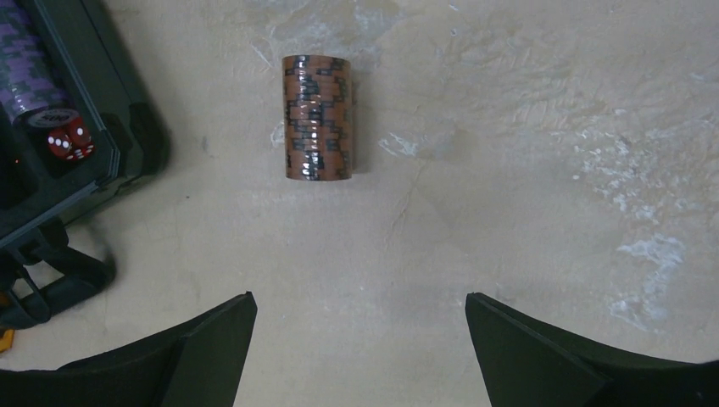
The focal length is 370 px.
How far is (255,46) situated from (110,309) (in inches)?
9.83

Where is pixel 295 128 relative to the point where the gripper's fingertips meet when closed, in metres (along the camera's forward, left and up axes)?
(0.058, 0.037, 0.080)

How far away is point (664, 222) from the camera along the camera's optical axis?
0.205 metres

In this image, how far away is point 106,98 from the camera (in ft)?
0.735

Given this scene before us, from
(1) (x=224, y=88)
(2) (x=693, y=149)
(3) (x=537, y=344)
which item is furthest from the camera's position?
(1) (x=224, y=88)

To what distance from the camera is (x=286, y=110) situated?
20.8 cm

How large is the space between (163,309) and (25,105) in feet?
0.553

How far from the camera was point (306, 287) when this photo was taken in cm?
26.3

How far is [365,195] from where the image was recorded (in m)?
0.241

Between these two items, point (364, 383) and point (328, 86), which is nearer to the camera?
point (328, 86)

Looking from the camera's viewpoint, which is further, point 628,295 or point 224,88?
point 224,88

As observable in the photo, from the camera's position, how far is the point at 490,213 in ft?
0.739

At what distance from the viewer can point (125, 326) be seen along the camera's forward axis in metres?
0.308

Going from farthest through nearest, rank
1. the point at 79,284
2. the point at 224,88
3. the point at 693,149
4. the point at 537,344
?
the point at 79,284, the point at 224,88, the point at 693,149, the point at 537,344

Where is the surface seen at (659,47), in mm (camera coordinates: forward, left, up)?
(191, -154, 85)

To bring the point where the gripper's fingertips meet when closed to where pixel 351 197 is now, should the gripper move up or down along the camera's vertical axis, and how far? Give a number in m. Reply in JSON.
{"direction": "up", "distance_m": 0.043}

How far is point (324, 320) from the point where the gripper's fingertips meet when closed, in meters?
0.129

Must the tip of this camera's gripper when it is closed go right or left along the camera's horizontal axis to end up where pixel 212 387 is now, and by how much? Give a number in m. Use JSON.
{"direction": "left", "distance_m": 0.040}

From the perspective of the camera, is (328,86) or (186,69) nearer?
(328,86)

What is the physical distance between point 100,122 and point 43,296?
0.172 m

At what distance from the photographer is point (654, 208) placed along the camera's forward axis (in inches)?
8.06

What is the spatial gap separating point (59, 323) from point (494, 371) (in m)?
0.381

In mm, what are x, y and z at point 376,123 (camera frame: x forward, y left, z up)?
(231, -7, 53)

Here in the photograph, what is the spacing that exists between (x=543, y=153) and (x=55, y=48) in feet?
0.956

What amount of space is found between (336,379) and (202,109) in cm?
21.7

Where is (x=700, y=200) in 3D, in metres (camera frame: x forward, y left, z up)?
(0.199, -0.183, 0.004)

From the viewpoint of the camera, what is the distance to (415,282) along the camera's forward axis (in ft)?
0.800
